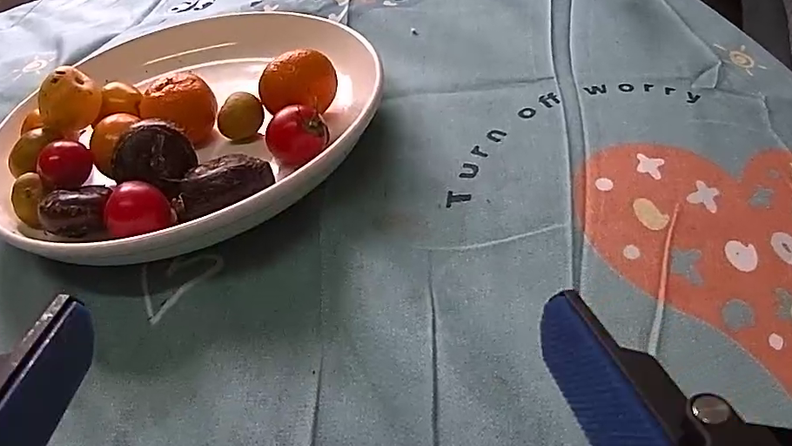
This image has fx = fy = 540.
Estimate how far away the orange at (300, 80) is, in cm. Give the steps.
Actual span ≈ 4.2 cm
Endpoints: (259, 82), (336, 80)
Span in pixels = sqrt((336 - 259)^2 + (82 - 80)^2) = 77 px
Depth = focal length * actual span / span in pixels = 540 * 4.2 / 77 = 29.5 cm
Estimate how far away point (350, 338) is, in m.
0.190
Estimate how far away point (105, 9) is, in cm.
59.6
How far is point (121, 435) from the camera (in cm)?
16.7
